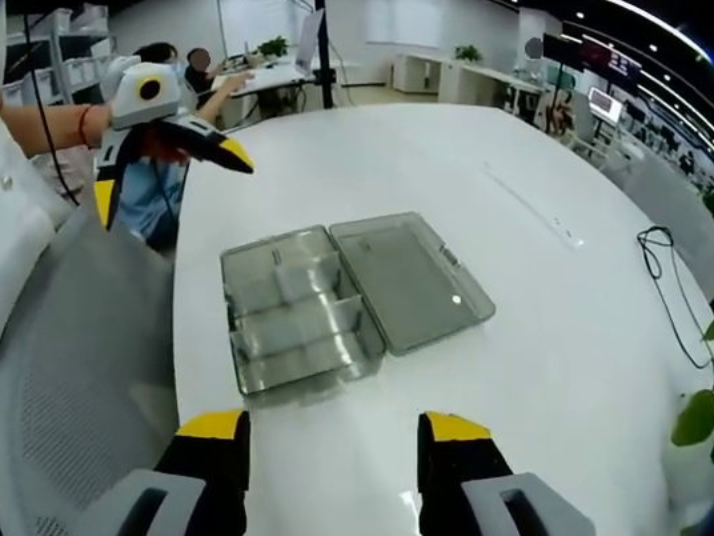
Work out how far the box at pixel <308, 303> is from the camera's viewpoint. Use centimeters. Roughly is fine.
27
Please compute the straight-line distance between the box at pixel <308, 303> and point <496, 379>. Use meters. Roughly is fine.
0.20
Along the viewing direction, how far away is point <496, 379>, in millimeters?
226
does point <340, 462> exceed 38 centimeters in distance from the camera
No.
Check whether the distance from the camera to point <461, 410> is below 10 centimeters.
No.
